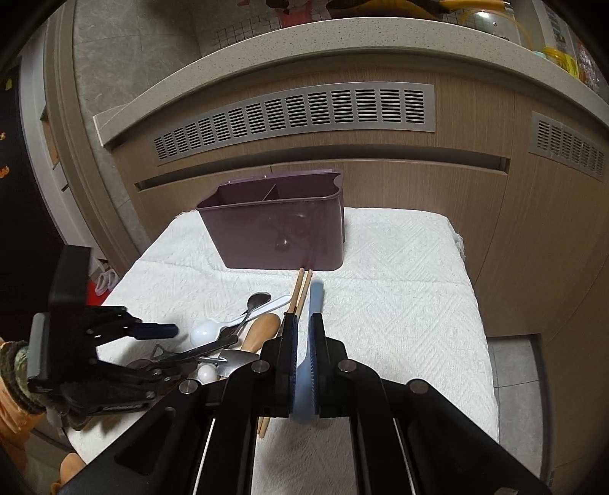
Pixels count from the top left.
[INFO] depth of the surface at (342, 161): 0.372 m
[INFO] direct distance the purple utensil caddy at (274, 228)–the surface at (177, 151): 0.356 m
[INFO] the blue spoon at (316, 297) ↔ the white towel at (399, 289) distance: 0.098 m
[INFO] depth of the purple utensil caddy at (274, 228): 0.277 m
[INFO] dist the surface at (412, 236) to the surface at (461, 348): 0.191 m
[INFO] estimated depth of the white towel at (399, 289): 0.258 m
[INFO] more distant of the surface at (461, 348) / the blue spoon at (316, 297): the blue spoon at (316, 297)
